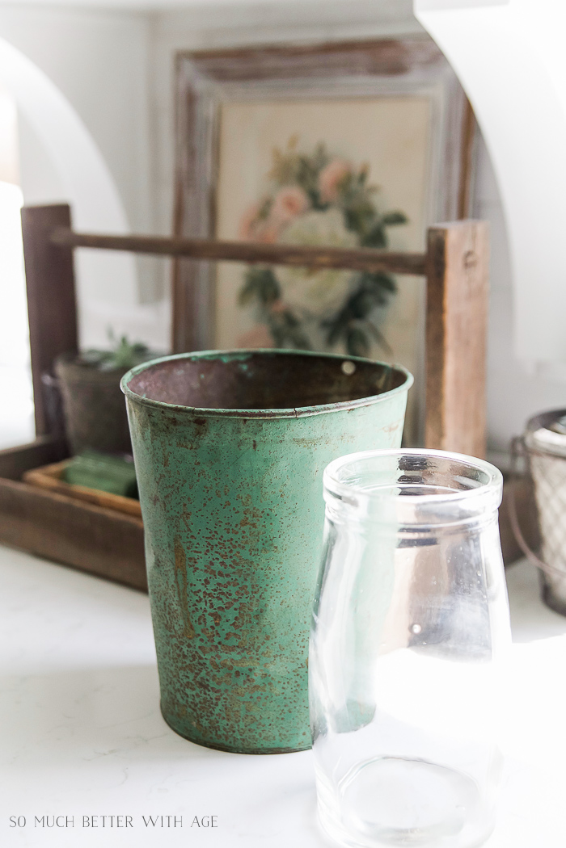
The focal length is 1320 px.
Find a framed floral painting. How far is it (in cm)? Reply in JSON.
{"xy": [316, 191], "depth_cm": 134.4}
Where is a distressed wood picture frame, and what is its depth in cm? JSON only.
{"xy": [311, 88], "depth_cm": 133.4}
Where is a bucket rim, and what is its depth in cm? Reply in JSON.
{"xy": [262, 413], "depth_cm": 86.9}
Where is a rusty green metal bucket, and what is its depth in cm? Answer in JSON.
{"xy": [243, 523], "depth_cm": 89.0}
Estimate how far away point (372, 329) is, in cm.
132.8
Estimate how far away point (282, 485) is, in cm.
88.7
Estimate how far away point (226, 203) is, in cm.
141.8
